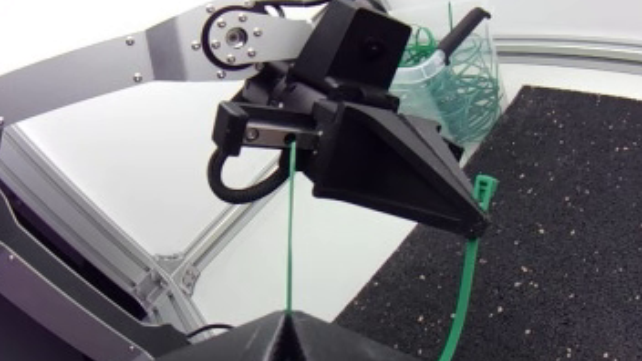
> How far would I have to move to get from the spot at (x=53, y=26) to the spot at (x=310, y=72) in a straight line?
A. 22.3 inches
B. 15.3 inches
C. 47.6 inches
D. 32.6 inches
A
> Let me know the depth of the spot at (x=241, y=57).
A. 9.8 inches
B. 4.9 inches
A
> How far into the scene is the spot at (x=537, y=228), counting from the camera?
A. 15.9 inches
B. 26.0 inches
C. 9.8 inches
A
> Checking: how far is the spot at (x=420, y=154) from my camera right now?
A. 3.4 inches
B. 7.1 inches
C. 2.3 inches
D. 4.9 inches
B
